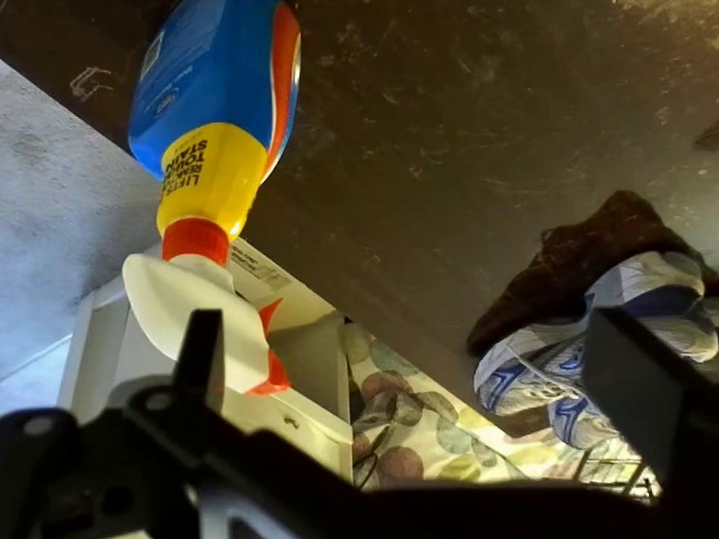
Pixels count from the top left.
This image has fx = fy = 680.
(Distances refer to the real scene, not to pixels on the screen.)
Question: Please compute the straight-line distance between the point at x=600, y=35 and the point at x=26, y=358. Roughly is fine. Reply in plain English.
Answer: The point at x=26, y=358 lies at a distance from the point at x=600, y=35 of about 201 cm.

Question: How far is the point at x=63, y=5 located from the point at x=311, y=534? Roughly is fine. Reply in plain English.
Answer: From the point at x=63, y=5 to the point at x=311, y=534 it is 45 cm.

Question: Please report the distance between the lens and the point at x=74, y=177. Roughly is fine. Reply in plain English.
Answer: As far as I can tell, the point at x=74, y=177 is 150 cm from the camera.

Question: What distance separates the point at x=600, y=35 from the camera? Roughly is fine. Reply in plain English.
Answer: The camera sees the point at x=600, y=35 at a depth of 49 cm.

